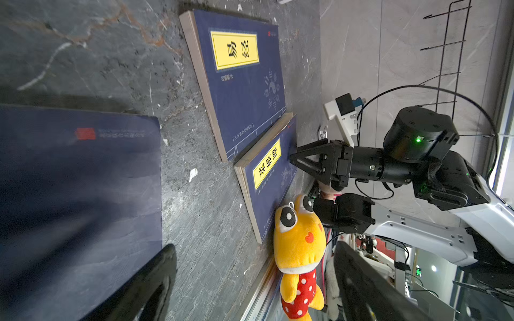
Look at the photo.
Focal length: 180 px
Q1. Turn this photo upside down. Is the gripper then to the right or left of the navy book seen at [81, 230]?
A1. left

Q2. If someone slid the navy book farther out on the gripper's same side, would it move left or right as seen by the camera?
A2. left

